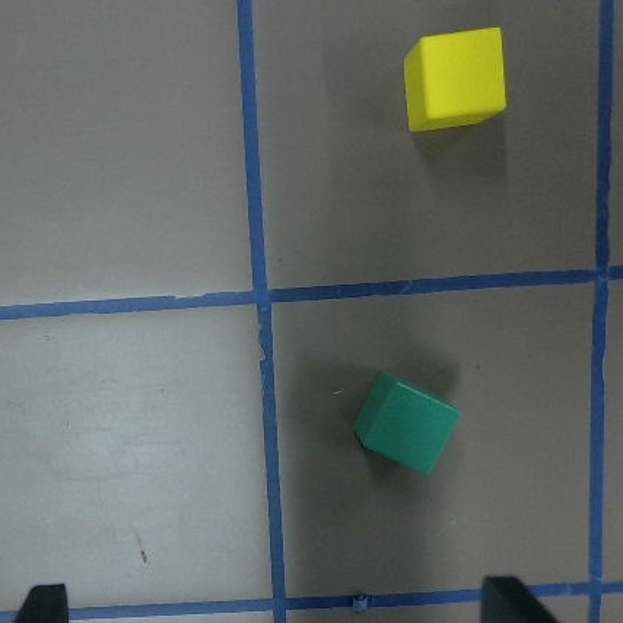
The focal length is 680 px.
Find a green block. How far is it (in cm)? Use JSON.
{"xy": [407, 423], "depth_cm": 46.9}
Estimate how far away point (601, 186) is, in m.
0.473
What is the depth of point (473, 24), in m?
0.454
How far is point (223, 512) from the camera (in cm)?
53.5
